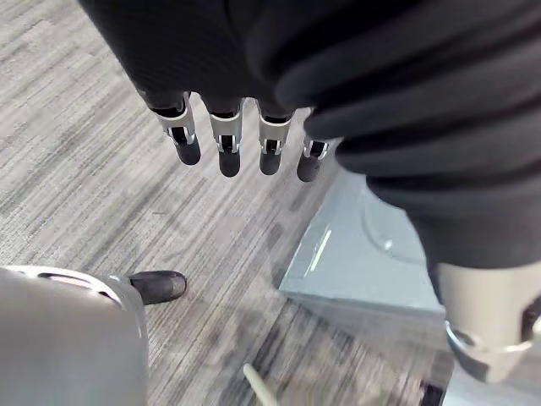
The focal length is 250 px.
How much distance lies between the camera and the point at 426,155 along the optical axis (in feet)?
0.197

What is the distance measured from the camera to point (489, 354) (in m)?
0.102

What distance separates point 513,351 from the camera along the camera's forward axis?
9.8 cm

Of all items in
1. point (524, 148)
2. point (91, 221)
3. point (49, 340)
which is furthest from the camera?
point (91, 221)

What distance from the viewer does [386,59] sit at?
0.052 meters

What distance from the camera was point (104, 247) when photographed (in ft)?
1.731

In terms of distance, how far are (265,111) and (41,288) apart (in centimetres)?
17.7

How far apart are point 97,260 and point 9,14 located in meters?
0.633

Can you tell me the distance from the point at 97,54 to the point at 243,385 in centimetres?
84.2

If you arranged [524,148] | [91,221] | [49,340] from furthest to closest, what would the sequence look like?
[91,221]
[49,340]
[524,148]

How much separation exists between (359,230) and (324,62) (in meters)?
0.469

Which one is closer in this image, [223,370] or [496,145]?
[496,145]

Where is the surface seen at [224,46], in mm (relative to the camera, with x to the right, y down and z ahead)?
(-14, -44, 69)

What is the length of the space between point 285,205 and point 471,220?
1.937ft

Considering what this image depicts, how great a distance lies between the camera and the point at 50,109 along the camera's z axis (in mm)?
563

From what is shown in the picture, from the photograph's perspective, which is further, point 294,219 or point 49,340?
point 294,219

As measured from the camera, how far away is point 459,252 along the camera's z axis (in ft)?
0.248

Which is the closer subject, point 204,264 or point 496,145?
point 496,145

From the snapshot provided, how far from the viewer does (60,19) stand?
24.23 inches

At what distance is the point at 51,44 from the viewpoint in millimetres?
597

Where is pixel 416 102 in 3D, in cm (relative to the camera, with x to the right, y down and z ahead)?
(2.9, -2.3, 5.4)

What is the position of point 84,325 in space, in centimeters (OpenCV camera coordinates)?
(-12.9, 7.6, 17.0)

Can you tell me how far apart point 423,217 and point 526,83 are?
0.037 m
